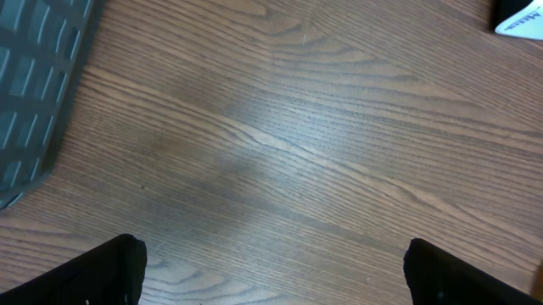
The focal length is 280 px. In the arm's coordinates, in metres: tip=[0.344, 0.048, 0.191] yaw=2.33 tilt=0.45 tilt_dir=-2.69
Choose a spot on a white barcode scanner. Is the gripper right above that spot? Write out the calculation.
White barcode scanner: at (519, 12)
Going straight down, the gripper lands at: (244, 179)
Offset right in the image ≈ 0.282 m
Offset up in the image ≈ 0.179 m
Image right, in the arm's axes = (cos(yaw), sin(yaw)) = (cos(2.33), sin(2.33)) = (-0.688, 0.725)
Image up, in the arm's axes = (-sin(yaw), cos(yaw)) = (-0.725, -0.688)
Move = offset right × image right + offset up × image up = 0.282 × (-0.688, 0.725) + 0.179 × (-0.725, -0.688) = (-0.324, 0.081) m
Target = tip + move = (0.344, 0.048) + (-0.324, 0.081) = (0.020, 0.129) m
Length of the move = √((-0.324)² + 0.081²) = 0.334 m
Lined up (within 0.02 m)? 0.334 ≥ 0.02, so no
